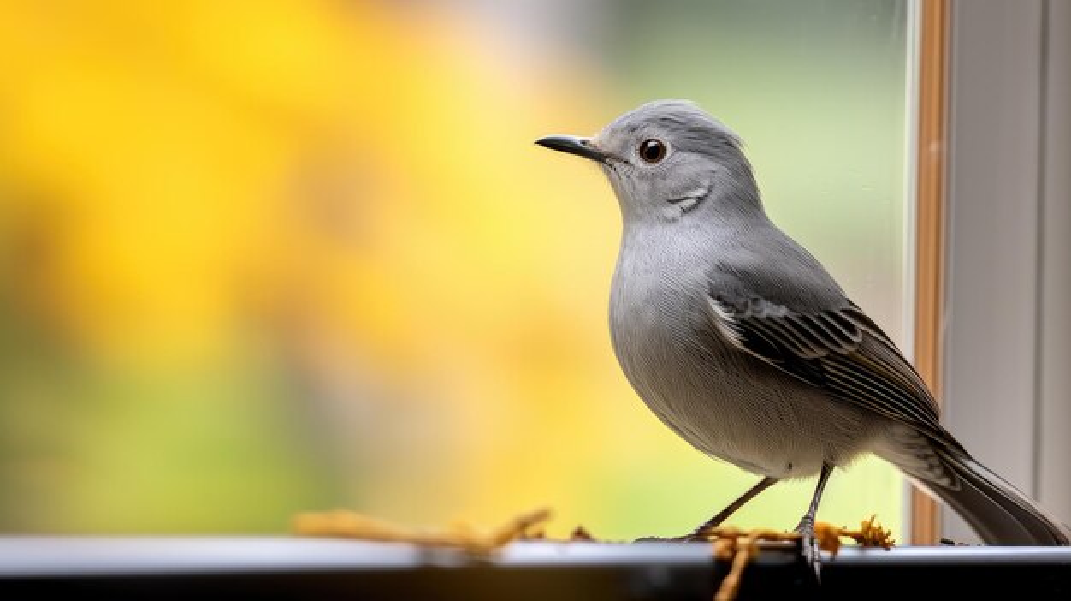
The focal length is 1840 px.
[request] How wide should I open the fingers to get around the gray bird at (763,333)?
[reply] Probably around 53 millimeters.
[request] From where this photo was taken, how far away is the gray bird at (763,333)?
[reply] 433 millimeters.
